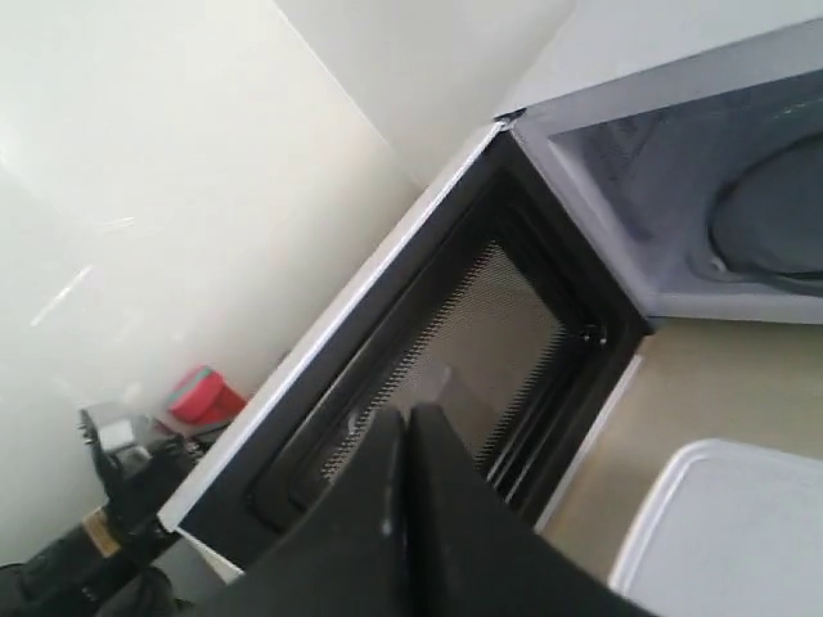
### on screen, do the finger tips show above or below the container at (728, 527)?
The finger tips appear above the container at (728, 527) in the picture.

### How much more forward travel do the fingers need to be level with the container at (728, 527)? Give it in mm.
188 mm from the fingertips.

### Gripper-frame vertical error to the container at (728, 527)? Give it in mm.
I'd say 185 mm down.

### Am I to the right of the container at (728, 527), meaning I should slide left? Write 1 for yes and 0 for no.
0

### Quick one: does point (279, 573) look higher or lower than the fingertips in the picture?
Point (279, 573) is lower in the picture.

